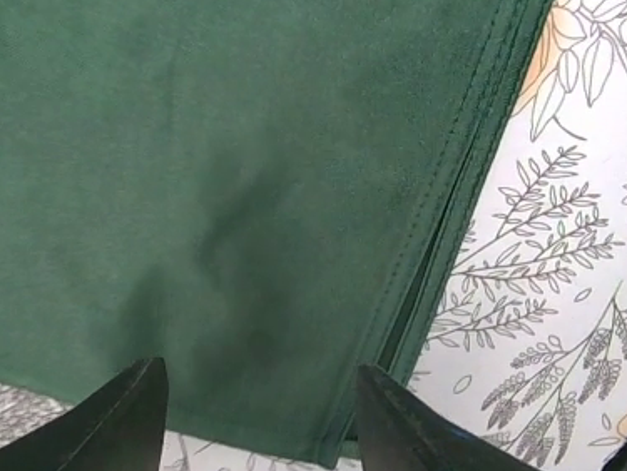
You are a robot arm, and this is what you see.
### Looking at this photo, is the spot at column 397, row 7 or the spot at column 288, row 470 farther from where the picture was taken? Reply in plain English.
That's the spot at column 288, row 470.

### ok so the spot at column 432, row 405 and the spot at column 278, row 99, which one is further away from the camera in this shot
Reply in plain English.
It would be the spot at column 432, row 405.

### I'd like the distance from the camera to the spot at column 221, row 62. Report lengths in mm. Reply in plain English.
Its depth is about 186 millimetres.

